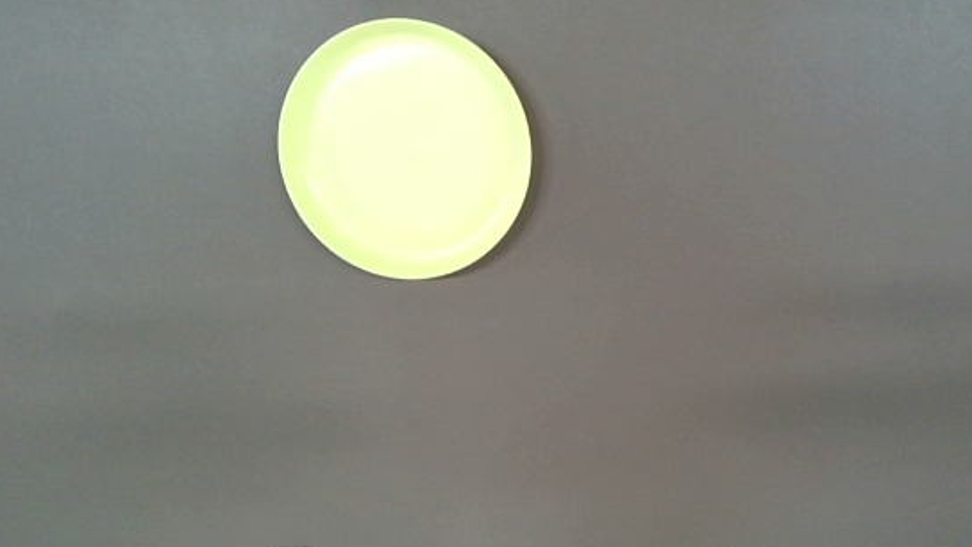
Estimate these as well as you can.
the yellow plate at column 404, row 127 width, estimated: 185 mm.
